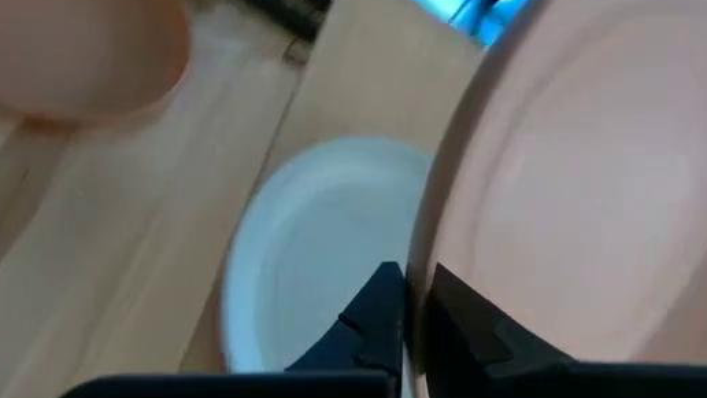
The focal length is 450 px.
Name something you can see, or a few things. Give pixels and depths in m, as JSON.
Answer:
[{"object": "pale plate", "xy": [319, 260], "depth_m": 0.242}]

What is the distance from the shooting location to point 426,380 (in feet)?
0.294

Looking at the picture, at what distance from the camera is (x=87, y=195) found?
34.7 centimetres

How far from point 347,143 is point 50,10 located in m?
0.300

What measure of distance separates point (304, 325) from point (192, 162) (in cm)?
23.0

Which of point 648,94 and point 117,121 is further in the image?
point 117,121

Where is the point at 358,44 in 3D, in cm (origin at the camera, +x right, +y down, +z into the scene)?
(0.4, -12.0, 34.7)

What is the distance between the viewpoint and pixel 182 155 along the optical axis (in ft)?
1.302

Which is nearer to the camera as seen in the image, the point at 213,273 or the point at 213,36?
the point at 213,273

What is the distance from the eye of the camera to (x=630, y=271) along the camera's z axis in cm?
15.6

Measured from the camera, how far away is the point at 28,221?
0.321 m

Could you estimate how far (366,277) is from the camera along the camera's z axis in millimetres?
257

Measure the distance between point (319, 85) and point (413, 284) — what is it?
24.4 cm

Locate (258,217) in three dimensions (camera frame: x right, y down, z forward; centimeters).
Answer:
(-4.7, 0.9, 22.3)

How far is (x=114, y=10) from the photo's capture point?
409 mm

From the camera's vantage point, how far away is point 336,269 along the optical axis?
0.247m

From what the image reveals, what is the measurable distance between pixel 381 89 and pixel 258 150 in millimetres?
152

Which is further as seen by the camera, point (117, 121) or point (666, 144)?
point (117, 121)
